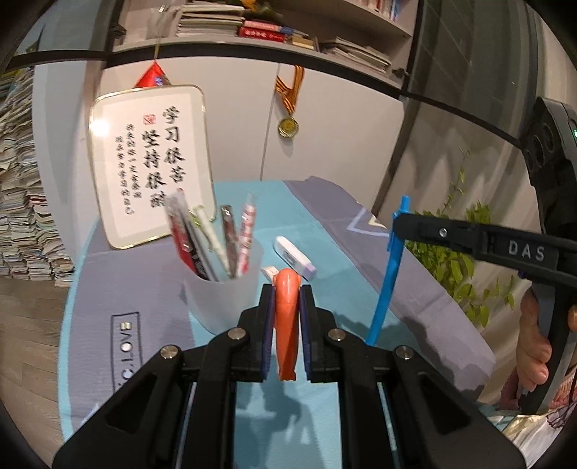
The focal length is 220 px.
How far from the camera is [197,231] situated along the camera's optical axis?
0.609 ft

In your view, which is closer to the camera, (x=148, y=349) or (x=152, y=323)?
(x=148, y=349)

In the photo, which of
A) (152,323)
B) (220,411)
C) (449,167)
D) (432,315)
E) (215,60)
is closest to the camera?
(220,411)

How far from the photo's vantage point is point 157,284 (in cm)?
23.9

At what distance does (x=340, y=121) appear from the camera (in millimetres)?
660

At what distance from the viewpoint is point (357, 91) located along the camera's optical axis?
60.4cm

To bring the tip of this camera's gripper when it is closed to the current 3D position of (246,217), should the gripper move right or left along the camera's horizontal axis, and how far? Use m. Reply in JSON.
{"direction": "left", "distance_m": 0.038}

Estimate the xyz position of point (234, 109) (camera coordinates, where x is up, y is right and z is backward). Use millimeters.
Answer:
(353, -155, -534)

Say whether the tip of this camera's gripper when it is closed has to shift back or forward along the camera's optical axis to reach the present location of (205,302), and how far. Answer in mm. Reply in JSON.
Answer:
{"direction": "forward", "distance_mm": 40}

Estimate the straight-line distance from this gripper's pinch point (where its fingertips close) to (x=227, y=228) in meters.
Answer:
0.098

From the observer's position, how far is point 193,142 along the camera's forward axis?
0.307 metres

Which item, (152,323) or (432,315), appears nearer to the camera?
(152,323)

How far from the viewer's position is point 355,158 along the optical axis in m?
0.776

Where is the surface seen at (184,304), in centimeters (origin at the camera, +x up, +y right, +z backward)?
(-8.1, -12.3, -22.9)

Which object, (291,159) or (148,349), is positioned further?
(291,159)

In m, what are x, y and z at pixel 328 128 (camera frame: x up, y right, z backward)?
(0.355, 0.128, -0.665)

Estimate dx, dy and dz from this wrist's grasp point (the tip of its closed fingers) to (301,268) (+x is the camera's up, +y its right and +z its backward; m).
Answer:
(-0.010, 0.016, -0.165)

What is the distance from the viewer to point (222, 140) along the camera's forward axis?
583 millimetres

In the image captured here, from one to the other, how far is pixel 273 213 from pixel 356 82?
1.899ft

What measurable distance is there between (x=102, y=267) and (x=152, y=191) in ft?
0.446

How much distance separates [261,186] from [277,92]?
30.2cm

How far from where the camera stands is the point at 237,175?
26.45 inches

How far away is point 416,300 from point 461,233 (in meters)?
0.248

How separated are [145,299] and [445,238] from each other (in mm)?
299

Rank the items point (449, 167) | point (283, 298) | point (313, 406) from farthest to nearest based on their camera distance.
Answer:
point (449, 167) → point (313, 406) → point (283, 298)

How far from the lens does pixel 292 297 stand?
11.6 centimetres

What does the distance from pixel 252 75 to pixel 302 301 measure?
2.016ft
